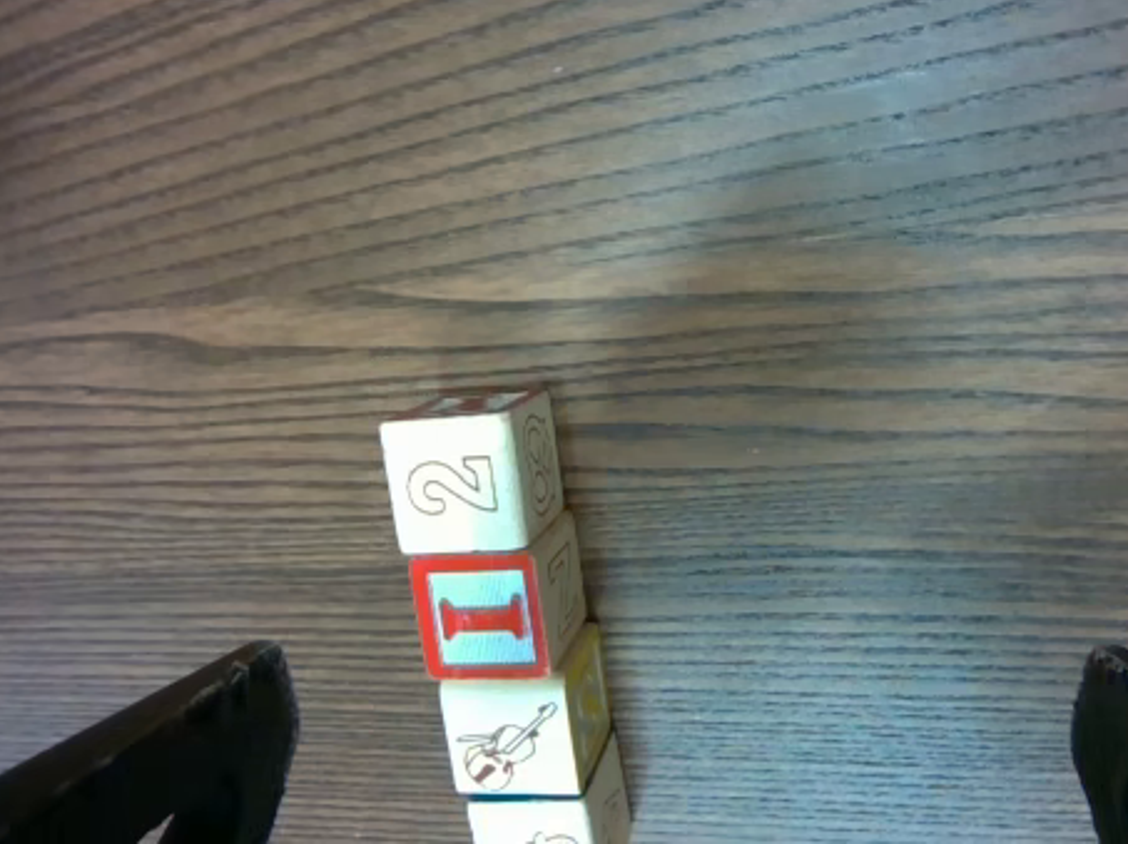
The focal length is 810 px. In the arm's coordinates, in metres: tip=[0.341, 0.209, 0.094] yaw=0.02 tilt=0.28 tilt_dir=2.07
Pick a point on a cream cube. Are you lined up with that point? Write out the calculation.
Cream cube: pixel (469, 446)
Where the gripper would land: (738, 464)
Error right in the image ≈ -0.056 m
Error up in the image ≈ 0.008 m
Image right, in the arm's axes = (cos(yaw), sin(yaw)) = (cos(0.02), sin(0.02)) = (1.000, 0.020)
Image up, in the arm's axes = (-sin(yaw), cos(yaw)) = (-0.020, 1.000)
Move = error right × image right + error up × image up = -0.056 × (1.000, 0.020) + 0.008 × (-0.020, 1.000) = (-0.056, 0.007) m
Target = tip + move = (0.341, 0.209) + (-0.056, 0.007) = (0.285, 0.216) m
Length of the move = √((-0.056)² + 0.007²) = 0.056 m
Lined up (within 0.02 m)? 0.056 ≥ 0.02, so no
